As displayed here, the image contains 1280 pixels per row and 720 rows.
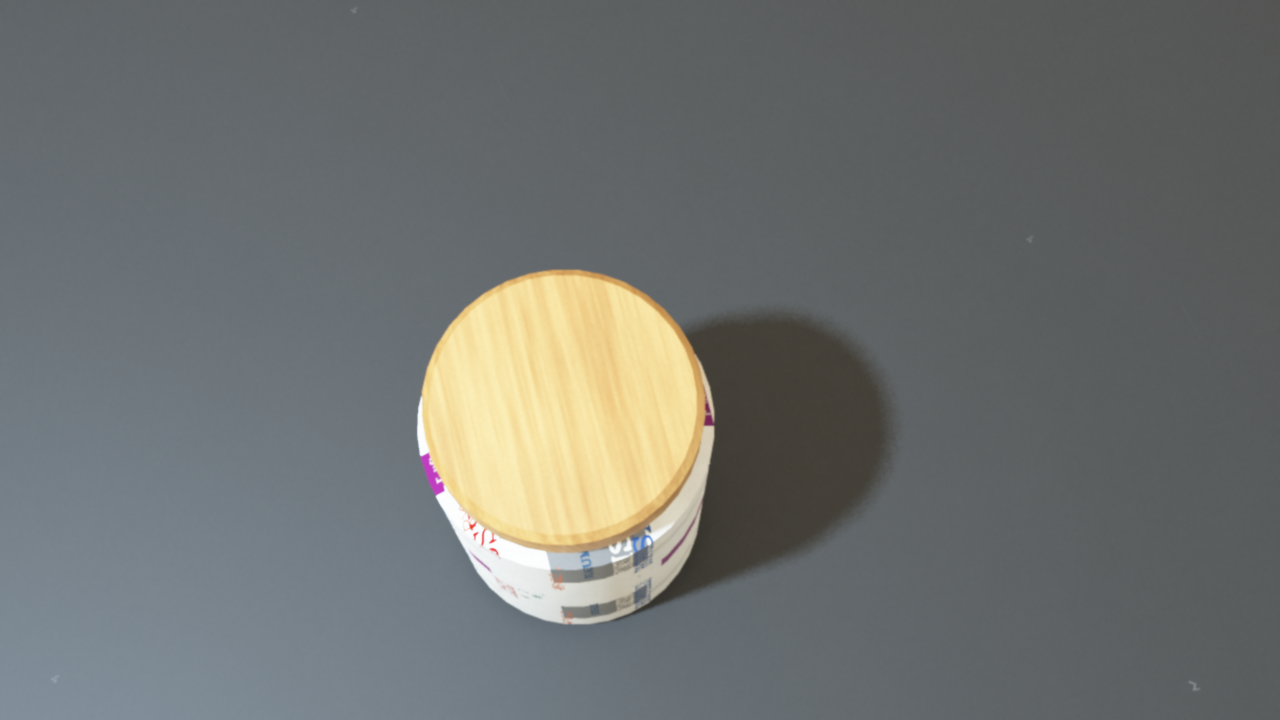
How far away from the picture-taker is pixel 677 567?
514mm

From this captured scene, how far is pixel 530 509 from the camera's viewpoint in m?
0.412

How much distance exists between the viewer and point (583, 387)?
1.376ft

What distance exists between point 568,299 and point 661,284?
135 millimetres

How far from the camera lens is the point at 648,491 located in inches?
16.26

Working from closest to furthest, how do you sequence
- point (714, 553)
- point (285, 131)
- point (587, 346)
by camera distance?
point (587, 346) → point (714, 553) → point (285, 131)

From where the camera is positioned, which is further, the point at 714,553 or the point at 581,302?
the point at 714,553

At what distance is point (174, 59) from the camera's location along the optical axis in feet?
1.897

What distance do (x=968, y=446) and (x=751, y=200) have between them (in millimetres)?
101

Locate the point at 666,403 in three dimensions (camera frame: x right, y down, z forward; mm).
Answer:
(6, 10, 419)

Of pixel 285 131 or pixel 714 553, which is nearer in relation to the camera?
pixel 714 553

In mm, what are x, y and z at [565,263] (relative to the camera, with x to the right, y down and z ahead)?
(-23, -30, 560)

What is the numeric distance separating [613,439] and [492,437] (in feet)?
0.091

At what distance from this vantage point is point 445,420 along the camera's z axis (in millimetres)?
417

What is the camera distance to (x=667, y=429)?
41.7cm

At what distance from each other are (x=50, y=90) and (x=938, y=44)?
283mm

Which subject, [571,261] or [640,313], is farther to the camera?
[571,261]

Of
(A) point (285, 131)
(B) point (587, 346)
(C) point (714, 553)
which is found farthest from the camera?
(A) point (285, 131)

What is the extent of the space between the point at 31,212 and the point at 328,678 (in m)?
0.174

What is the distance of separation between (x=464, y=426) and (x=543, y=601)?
0.281 feet

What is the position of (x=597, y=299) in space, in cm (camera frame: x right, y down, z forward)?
(-1.0, -1.4, 42.5)

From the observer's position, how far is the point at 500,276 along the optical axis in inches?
22.00

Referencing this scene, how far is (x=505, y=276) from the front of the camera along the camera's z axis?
0.559 meters
